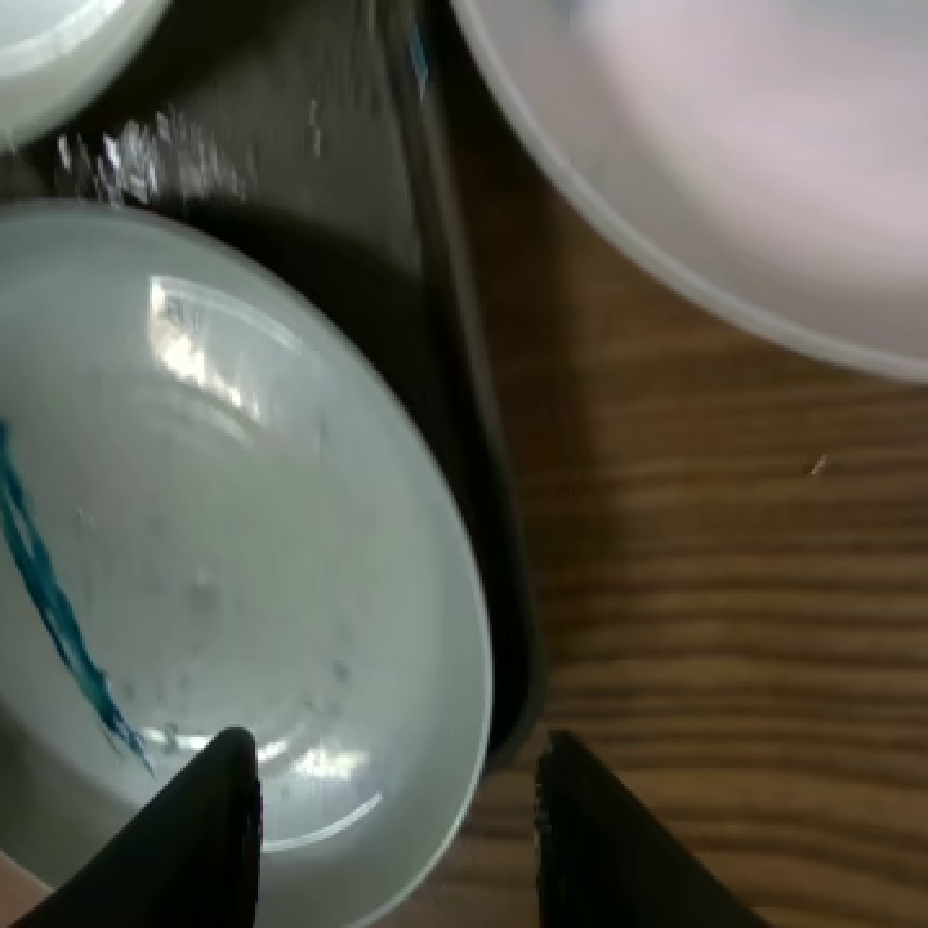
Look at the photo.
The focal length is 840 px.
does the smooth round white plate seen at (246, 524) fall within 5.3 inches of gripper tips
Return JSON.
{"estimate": true}
